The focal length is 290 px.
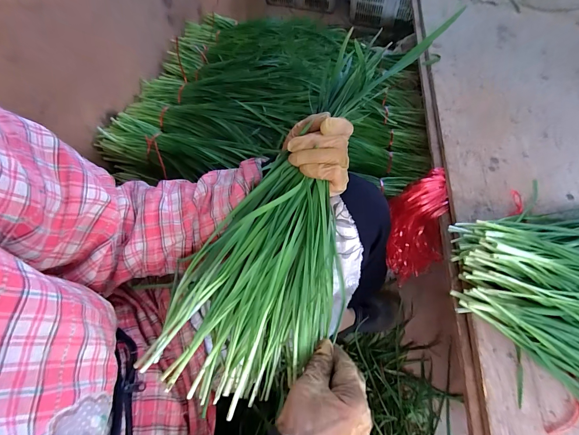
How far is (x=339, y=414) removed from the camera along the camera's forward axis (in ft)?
0.76

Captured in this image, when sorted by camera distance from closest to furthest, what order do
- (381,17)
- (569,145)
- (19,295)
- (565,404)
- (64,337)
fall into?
(19,295) < (64,337) < (565,404) < (569,145) < (381,17)

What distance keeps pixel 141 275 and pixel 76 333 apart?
13.2 cm

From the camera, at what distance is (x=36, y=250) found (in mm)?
232

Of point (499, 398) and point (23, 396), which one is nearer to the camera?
point (23, 396)

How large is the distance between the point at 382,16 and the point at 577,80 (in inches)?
43.02

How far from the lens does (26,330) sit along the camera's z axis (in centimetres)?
18.1

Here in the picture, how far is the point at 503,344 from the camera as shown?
327 mm

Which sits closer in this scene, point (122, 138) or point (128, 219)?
point (128, 219)

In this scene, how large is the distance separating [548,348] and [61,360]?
0.46 m

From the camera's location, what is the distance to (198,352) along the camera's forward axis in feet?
1.07

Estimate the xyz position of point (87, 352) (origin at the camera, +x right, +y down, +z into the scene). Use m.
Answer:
(-0.147, 0.099, 0.215)

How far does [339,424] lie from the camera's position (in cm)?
22.8

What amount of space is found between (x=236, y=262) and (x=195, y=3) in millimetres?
1104

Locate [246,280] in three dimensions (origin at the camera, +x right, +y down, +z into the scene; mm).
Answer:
(-41, 61, 279)

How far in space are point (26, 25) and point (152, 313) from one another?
55.8cm

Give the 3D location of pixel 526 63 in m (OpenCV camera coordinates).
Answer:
(0.520, -0.338, 0.627)

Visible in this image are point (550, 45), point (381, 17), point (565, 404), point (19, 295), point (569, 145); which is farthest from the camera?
point (381, 17)

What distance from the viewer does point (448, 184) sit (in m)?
0.46

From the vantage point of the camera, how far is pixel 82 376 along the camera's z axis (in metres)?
0.21

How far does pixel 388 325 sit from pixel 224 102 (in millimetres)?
639

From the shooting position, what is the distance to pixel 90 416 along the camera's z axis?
20.8 centimetres
